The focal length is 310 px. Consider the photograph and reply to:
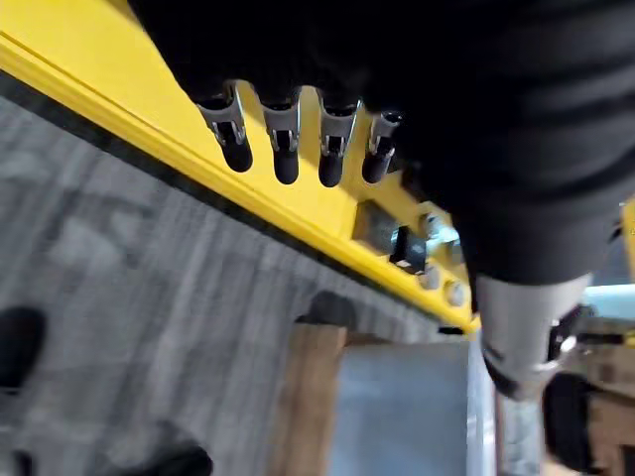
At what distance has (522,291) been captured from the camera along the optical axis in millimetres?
117

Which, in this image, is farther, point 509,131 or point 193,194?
point 193,194

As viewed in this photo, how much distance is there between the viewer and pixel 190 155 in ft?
1.53

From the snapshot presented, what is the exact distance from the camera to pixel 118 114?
40.2 centimetres

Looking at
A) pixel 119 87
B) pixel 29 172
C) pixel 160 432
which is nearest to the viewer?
pixel 119 87

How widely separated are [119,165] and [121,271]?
0.20 meters

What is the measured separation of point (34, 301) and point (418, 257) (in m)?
0.77

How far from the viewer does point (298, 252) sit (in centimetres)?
84.6

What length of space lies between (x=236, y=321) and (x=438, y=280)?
55.7cm

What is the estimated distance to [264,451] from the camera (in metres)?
0.71

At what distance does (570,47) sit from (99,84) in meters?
0.50

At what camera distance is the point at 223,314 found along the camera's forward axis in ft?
2.27

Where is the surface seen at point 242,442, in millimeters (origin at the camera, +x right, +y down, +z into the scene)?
(-181, 414, 692)

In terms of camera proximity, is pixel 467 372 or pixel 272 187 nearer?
pixel 467 372

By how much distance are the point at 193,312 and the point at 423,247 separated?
575mm

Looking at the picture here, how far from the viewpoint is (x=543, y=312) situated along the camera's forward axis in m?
0.13

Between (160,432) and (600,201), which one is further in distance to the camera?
(160,432)

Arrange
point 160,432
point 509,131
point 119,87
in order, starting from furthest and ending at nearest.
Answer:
point 160,432
point 119,87
point 509,131

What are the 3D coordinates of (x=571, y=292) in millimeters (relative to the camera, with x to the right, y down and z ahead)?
(89, 13, 111)

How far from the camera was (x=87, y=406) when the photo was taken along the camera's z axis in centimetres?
52.0

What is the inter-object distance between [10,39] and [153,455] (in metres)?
0.66

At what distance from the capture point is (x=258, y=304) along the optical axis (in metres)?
0.75

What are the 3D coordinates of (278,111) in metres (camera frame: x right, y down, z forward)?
(-0.018, -0.056, 0.120)
